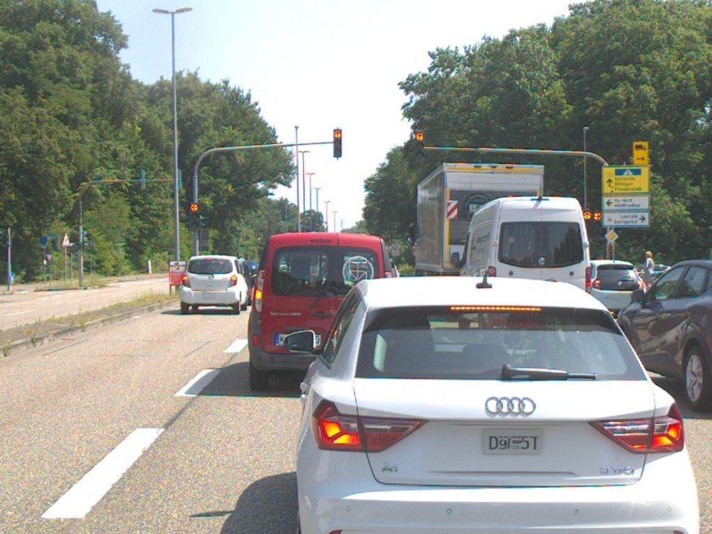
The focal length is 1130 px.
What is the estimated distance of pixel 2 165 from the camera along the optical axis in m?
79.5

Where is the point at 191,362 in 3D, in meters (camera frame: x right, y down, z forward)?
(-2.41, 1.33, 16.55)

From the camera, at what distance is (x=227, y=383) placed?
542 inches

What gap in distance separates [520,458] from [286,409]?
23.4 feet

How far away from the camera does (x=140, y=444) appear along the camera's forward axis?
362 inches

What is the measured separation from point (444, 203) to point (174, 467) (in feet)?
68.6

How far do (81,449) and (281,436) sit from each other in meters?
1.73

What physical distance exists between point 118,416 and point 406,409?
6876 mm

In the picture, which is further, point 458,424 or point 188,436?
point 188,436

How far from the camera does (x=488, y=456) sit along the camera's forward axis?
445 cm

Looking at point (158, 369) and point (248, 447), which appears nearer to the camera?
point (248, 447)

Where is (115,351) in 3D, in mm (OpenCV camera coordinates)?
(-3908, 1310, 18410)

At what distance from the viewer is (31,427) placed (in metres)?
10.1

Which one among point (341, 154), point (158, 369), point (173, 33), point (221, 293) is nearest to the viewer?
point (158, 369)

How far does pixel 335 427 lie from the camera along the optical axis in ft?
15.3

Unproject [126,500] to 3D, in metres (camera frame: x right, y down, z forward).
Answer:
(-1.46, 1.42, 7.23)

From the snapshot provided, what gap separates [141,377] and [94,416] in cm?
362

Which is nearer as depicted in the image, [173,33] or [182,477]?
[182,477]

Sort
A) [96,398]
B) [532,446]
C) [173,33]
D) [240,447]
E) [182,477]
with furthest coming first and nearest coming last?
1. [173,33]
2. [96,398]
3. [240,447]
4. [182,477]
5. [532,446]

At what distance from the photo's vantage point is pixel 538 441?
4.53 metres

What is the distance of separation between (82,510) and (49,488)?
0.82m

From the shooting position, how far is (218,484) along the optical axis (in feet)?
25.4

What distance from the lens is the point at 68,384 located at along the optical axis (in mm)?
13542
